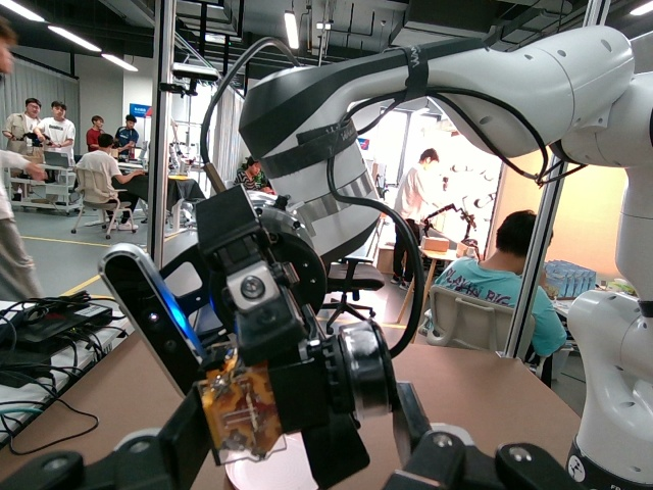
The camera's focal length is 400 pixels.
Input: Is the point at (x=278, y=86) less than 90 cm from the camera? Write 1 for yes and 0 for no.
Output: 1
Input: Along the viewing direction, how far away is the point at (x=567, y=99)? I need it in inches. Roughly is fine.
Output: 16 in
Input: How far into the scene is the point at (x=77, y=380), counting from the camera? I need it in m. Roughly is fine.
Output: 0.92 m
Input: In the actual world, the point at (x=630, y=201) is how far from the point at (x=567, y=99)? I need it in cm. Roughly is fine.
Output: 19 cm
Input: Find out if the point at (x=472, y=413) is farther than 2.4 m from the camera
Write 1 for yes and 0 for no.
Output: 0
